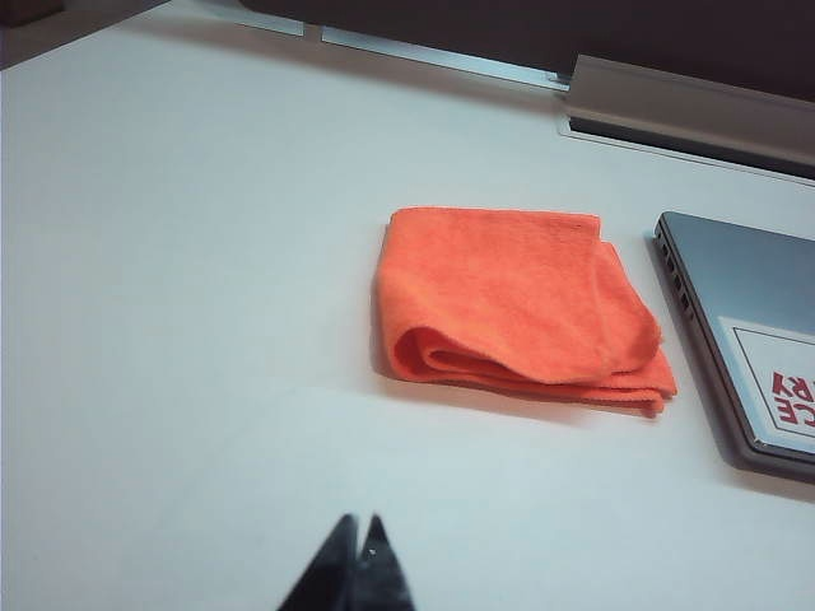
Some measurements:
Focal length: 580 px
- the orange rag depth: 335 mm
- the laptop from gripper fingertips: 361 mm
- the orange rag sideways correction: right 57 mm
